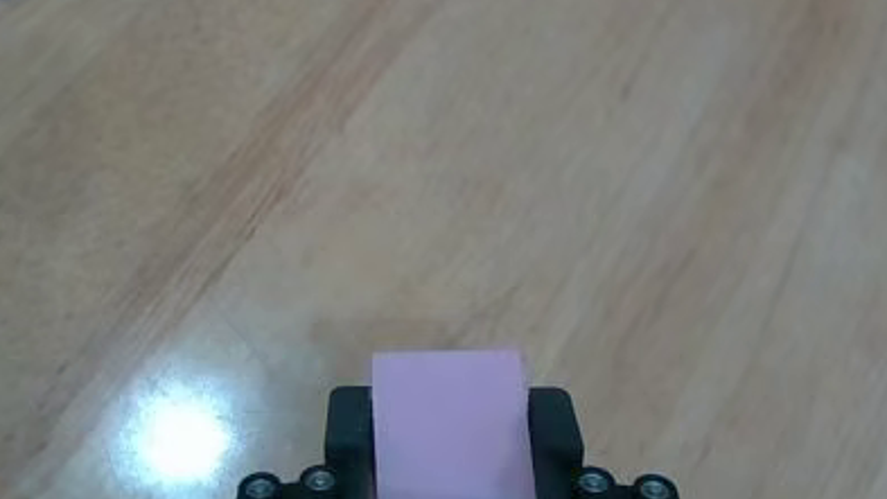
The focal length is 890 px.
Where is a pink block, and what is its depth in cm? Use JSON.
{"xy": [452, 439], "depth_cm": 15.8}
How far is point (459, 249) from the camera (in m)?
0.215
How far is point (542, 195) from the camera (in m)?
0.223
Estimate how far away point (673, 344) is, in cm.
21.1
